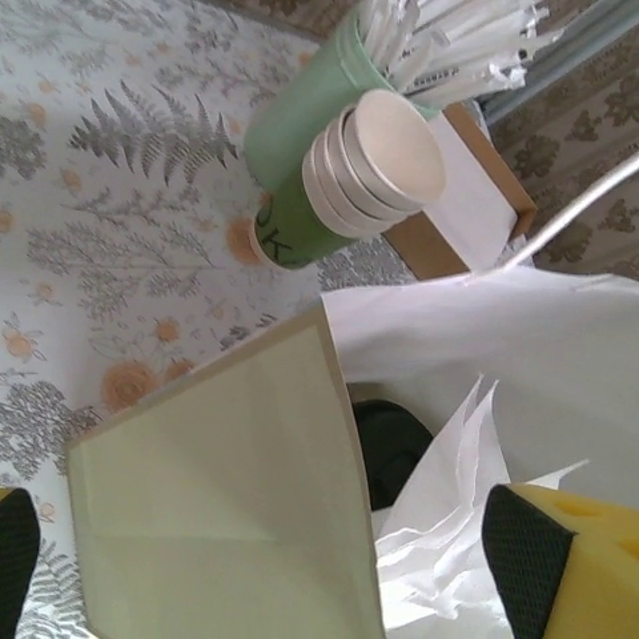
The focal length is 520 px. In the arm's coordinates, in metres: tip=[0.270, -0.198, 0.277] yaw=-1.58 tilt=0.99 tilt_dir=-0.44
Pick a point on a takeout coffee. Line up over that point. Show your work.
Takeout coffee: pixel (389, 450)
Spot straight below the gripper: (14, 534)
Gap right in the picture: about 0.171 m
Gap up in the picture: about 0.043 m
Picture right, in the arm's axes = (cos(yaw), sin(yaw)) = (cos(-1.58), sin(-1.58)) = (-0.009, -1.000)
Picture up, in the arm's axes = (-sin(yaw), cos(yaw)) = (1.000, -0.009)
Move = gap right * picture right + gap up * picture up = 0.171 * (-0.009, -1.000) + 0.043 * (1.000, -0.009) = (0.041, -0.171) m
New position = tip + move = (0.270, -0.198) + (0.041, -0.171) = (0.311, -0.369) m
Distance to move = sqrt(0.041^2 + (-0.171)^2) = 0.176 m
Lined up already (within 0.02 m)? 0.176 >= 0.02, so no
